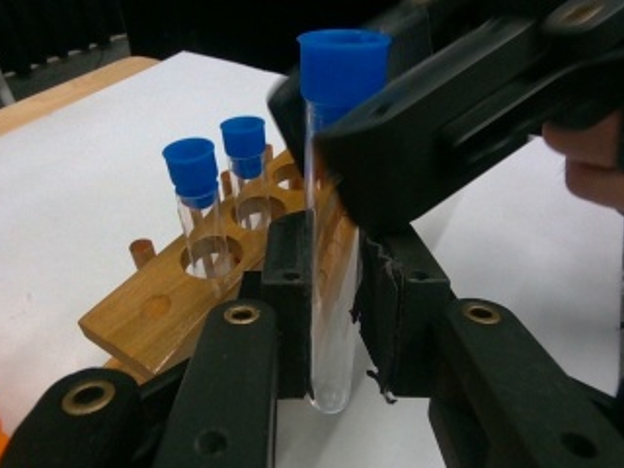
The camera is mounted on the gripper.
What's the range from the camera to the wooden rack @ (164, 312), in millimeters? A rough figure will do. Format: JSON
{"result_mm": 135}
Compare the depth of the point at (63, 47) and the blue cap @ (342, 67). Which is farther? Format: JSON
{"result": "point at (63, 47)"}
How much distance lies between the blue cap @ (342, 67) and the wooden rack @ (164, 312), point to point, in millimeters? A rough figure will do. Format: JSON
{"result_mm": 102}
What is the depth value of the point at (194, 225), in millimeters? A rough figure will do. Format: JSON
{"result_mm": 145}
